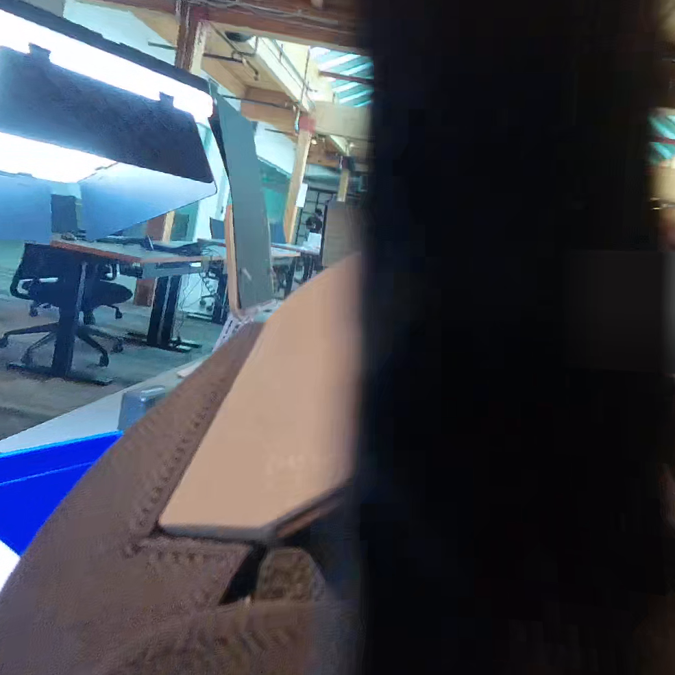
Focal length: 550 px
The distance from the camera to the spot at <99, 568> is 70 millimetres.
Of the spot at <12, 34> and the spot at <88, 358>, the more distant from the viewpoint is the spot at <12, 34>.
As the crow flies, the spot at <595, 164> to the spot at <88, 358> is 81 millimetres.
